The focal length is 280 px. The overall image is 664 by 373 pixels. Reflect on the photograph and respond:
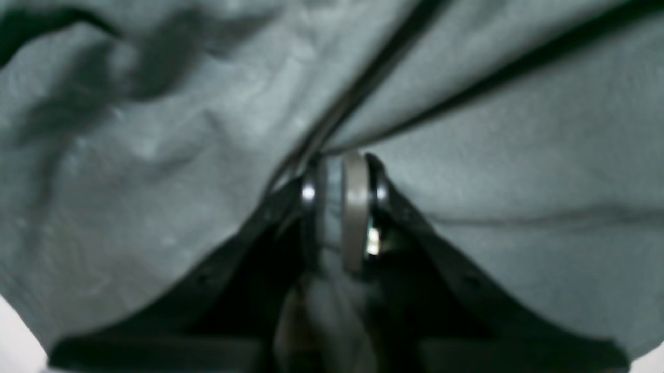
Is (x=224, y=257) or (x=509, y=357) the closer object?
(x=509, y=357)

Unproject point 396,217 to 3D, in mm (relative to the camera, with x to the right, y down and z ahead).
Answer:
(18, 9, 86)

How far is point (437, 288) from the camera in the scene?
0.215 ft

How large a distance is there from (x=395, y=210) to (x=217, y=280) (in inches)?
2.10

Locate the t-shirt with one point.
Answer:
[156, 156]

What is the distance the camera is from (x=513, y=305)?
57mm

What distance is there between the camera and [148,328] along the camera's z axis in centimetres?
5.0

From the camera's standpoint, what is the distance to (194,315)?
53 millimetres

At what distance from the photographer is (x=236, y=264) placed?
67 millimetres

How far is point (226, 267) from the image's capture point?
66mm

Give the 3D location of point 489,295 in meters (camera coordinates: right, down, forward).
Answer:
(0.033, 0.023, 0.060)

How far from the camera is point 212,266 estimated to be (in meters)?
0.067

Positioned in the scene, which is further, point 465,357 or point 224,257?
point 224,257

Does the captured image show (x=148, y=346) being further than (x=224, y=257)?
No

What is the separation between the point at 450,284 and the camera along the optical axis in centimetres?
6.3
